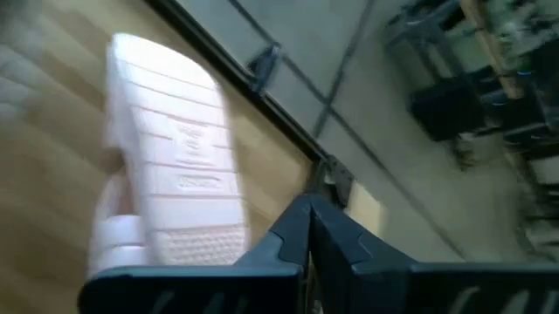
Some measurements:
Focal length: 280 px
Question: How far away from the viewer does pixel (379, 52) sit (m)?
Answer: 2.96

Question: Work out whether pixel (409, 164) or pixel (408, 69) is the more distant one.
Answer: pixel (408, 69)

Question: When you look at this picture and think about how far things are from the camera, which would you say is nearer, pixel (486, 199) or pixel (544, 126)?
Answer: pixel (544, 126)

